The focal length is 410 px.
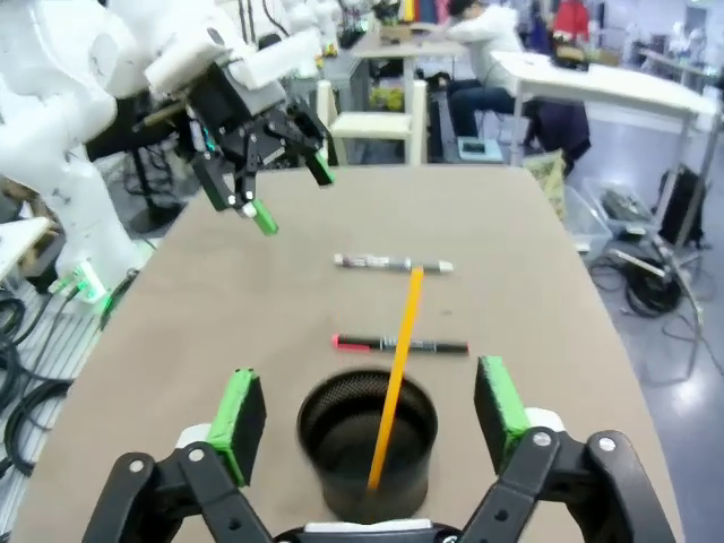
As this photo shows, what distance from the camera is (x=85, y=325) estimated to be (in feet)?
2.066

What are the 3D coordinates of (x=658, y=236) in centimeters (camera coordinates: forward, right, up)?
(174.9, 155.8, 23.0)

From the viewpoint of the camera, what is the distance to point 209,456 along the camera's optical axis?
3.76 inches

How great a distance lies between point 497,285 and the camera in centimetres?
45.1

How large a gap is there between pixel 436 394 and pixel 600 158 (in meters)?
3.076

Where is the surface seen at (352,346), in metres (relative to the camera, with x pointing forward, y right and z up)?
(0.393, -0.010, -0.064)

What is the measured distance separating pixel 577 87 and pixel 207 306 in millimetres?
1519

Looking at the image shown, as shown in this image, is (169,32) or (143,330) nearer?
(169,32)

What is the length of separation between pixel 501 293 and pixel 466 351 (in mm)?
100

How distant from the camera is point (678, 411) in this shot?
1.154 m

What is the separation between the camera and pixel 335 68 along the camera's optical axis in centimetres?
212.2

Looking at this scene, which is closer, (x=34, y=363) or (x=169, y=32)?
(x=169, y=32)

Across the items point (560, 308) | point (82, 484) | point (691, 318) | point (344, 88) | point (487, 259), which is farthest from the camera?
point (344, 88)

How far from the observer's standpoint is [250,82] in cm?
27.3

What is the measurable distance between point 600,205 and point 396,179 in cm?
174.7

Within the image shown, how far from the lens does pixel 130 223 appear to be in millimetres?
2342

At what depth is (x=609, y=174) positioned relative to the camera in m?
2.466
